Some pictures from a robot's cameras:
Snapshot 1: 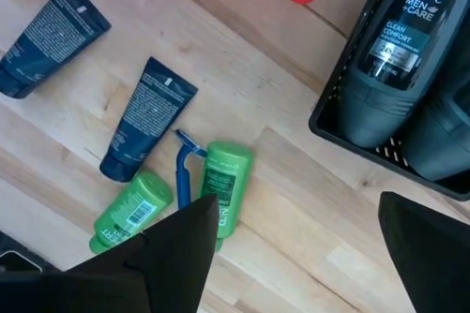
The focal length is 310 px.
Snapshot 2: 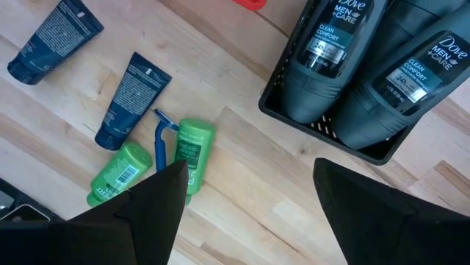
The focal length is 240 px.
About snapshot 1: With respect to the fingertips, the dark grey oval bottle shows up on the right side of the frame.
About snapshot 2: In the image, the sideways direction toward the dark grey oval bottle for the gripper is right.
